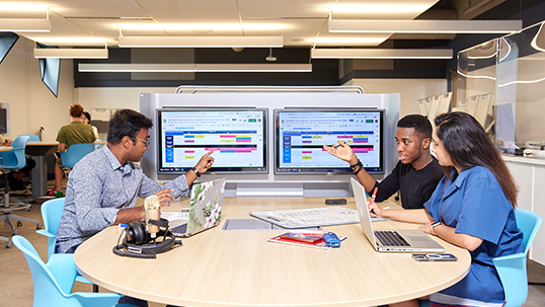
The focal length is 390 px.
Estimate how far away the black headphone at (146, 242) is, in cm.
133.7
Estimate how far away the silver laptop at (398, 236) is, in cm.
142.3
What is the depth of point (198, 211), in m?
1.557
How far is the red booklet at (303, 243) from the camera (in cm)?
143.5
